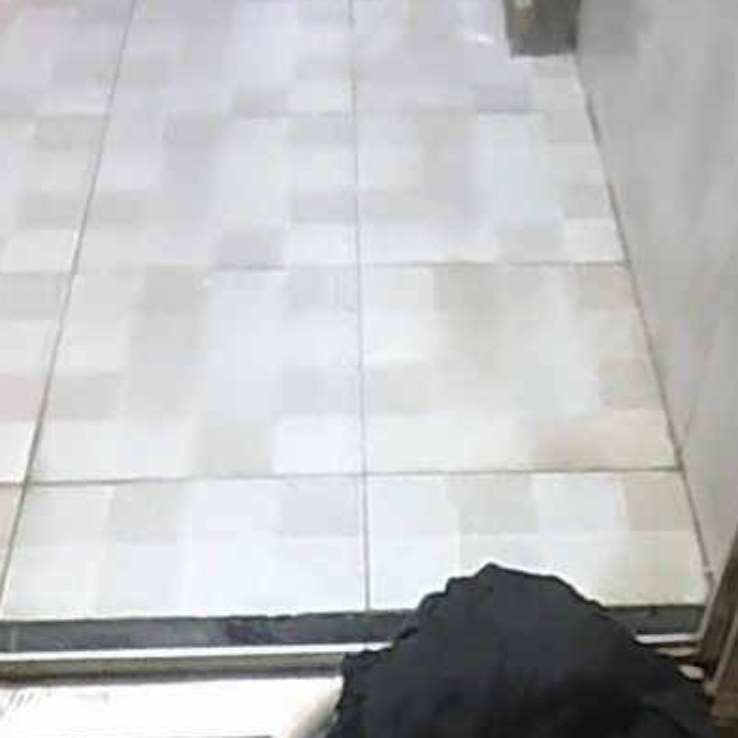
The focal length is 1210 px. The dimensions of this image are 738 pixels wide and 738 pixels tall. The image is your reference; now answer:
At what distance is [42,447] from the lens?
3.613 feet

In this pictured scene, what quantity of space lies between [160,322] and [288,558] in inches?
15.42

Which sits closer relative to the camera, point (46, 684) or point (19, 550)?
point (46, 684)

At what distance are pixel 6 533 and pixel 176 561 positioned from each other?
15.8 cm

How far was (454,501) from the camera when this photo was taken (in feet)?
3.47

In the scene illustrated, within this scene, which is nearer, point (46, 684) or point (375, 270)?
point (46, 684)

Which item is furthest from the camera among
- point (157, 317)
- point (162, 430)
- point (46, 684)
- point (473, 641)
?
point (157, 317)

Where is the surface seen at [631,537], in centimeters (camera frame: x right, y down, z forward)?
(22.9, 14.6, 103.8)

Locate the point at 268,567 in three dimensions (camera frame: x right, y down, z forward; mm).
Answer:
(-84, 165, 996)

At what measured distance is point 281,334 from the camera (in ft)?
4.12

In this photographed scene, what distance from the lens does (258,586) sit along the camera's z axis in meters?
0.98

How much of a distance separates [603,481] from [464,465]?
12.6 cm

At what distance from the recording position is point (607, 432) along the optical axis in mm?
1123

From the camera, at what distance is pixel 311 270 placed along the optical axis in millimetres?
1325

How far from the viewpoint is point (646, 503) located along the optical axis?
1.05 metres

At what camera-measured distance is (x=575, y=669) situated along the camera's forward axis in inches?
24.38

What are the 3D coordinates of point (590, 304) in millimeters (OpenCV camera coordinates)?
(225, -64, 1241)

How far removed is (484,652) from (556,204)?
0.91 meters

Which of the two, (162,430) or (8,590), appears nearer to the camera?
(8,590)

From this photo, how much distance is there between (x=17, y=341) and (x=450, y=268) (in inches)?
17.66

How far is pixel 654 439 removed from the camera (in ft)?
3.65

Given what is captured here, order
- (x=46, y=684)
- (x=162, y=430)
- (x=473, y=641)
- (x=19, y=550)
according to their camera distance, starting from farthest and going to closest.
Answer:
(x=162, y=430)
(x=19, y=550)
(x=46, y=684)
(x=473, y=641)

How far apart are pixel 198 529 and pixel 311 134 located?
2.298 ft
